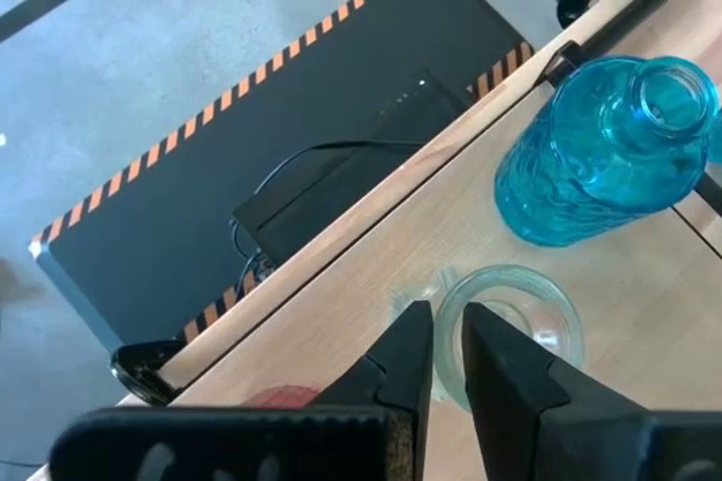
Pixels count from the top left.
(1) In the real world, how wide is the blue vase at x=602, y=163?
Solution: 5.8 cm
